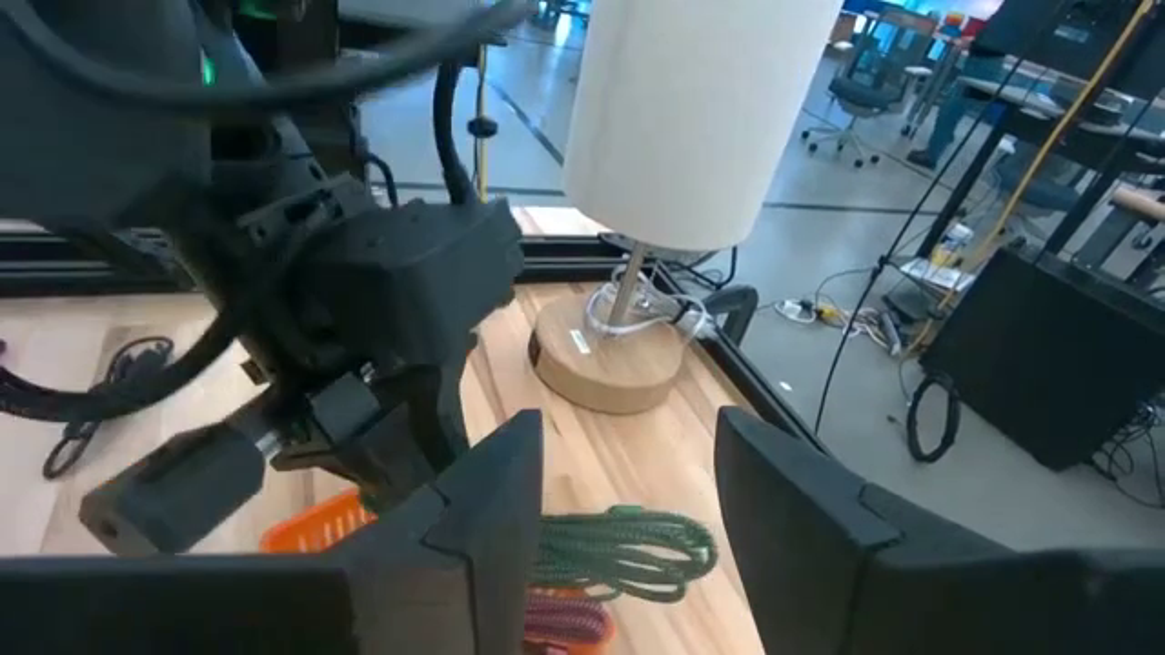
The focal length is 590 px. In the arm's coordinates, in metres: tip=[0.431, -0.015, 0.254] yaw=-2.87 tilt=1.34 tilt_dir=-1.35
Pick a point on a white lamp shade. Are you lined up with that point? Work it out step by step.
White lamp shade: pixel (698, 64)
Where the gripper would land if it went straight down: below the image
Error right in the image ≈ 0.056 m
Error up in the image ≈ 0.300 m
Image right, in the arm's axes = (cos(yaw), sin(yaw)) = (cos(-2.87), sin(-2.87)) = (-0.963, -0.268)
Image up, in the arm's axes = (-sin(yaw), cos(yaw)) = (0.268, -0.963)
Move = error right · image right + error up · image up = 0.056 · (-0.963, -0.268) + 0.300 · (0.268, -0.963) = (0.026, -0.304) m
New position = tip + move = (0.431, -0.015) + (0.026, -0.304) = (0.457, -0.319) m
Distance to move = √(0.026² + (-0.304)²) = 0.305 m
Lined up (within 0.02 m)? 0.305 ≥ 0.02, so no
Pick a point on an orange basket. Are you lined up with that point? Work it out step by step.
Orange basket: pixel (337, 517)
Where the gripper would land if it went straight down: below the image
Error right in the image ≈ -0.104 m
Error up in the image ≈ 0.142 m
Image right, in the arm's axes = (cos(yaw), sin(yaw)) = (cos(-2.87), sin(-2.87)) = (-0.963, -0.268)
Image up, in the arm's axes = (-sin(yaw), cos(yaw)) = (0.268, -0.963)
Move = error right · image right + error up · image up = -0.104 · (-0.963, -0.268) + 0.142 · (0.268, -0.963) = (0.138, -0.109) m
New position = tip + move = (0.431, -0.015) + (0.138, -0.109) = (0.569, -0.124) m
Distance to move = √(0.138² + (-0.109)²) = 0.176 m
Lined up (within 0.02 m)? 0.176 ≥ 0.02, so no
